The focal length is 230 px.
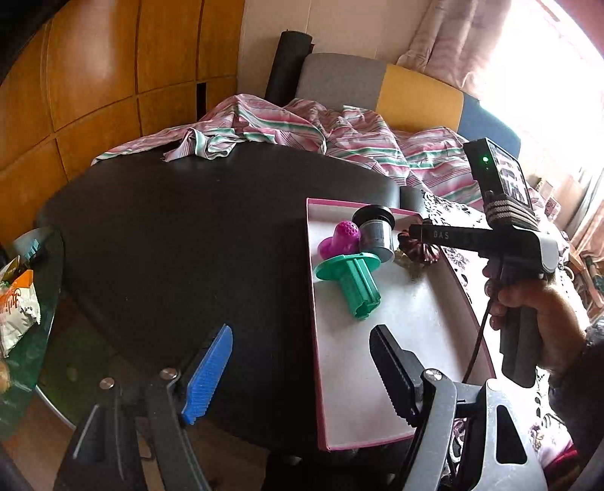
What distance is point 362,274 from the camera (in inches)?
8.81

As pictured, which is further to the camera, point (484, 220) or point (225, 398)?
point (484, 220)

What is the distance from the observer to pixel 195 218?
0.320 metres

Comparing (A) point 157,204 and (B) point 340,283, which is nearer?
(B) point 340,283

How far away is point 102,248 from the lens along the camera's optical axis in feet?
0.845

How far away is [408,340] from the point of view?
0.216 metres

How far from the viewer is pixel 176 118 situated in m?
0.830

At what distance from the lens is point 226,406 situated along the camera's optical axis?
0.535 feet

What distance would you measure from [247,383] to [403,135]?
0.935m

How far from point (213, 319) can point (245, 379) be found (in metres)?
0.070

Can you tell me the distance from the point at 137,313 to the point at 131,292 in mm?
33

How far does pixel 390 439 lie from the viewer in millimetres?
125

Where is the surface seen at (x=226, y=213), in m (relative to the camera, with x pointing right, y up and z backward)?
(-0.111, 0.078, -0.335)

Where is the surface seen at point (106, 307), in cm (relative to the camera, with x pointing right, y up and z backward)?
(-23.0, -5.1, -20.1)

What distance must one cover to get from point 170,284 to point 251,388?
149 millimetres

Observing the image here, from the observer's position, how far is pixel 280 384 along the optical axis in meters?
0.184

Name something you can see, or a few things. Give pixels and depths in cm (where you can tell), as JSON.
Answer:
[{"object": "pink-rimmed white box", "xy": [446, 264], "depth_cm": 26.7}, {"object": "dark brown fluted mould", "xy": [421, 251], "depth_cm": 26.6}, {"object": "black cap", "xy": [372, 213], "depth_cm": 27.9}, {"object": "snack bag", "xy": [15, 302]}, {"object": "striped pink cloth", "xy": [321, 128]}]

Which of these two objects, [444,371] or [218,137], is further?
[218,137]
